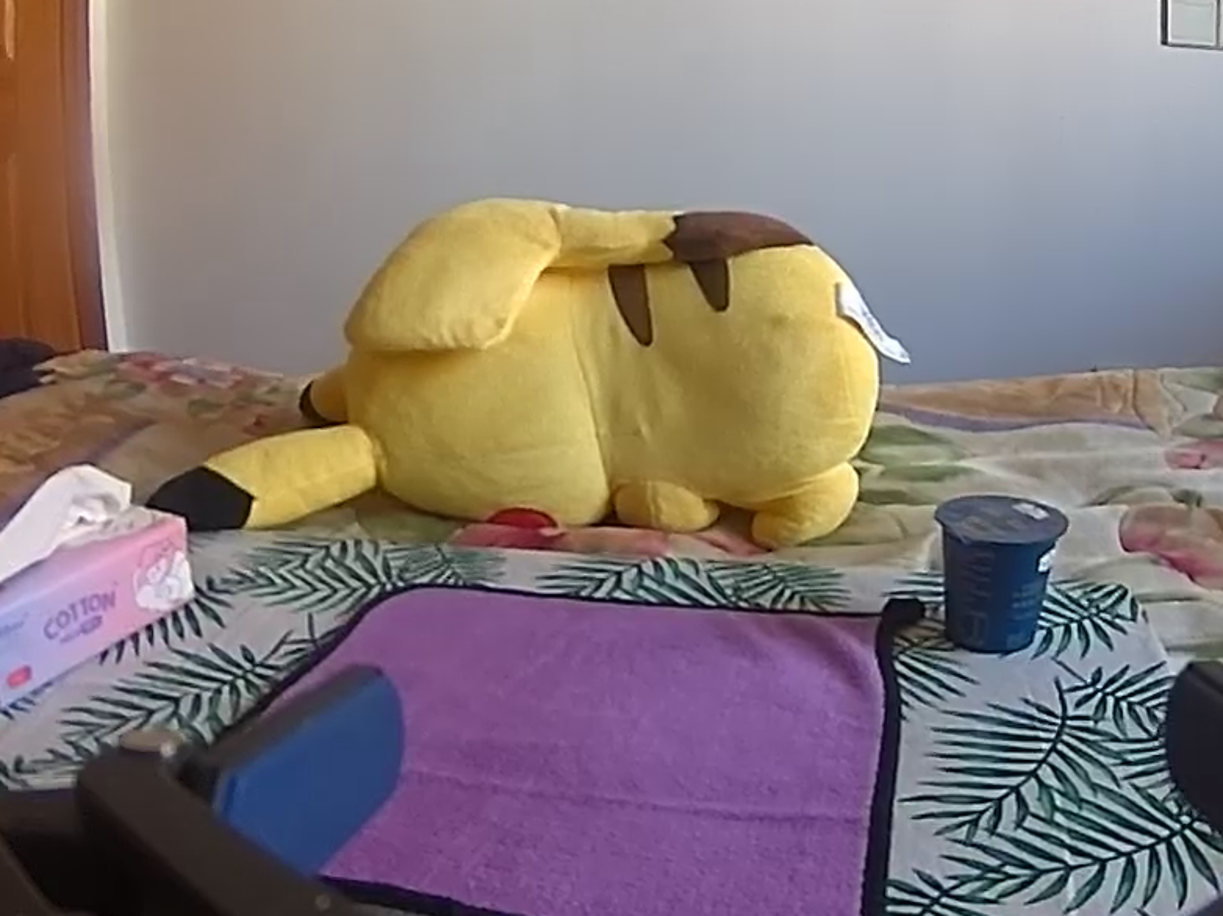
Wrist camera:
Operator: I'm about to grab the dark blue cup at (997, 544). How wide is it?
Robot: 5.2 cm
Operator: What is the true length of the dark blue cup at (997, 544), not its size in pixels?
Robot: 8.1 cm
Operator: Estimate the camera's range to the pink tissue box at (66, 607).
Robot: 48.9 cm
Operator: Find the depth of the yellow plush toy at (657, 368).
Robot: 77.0 cm
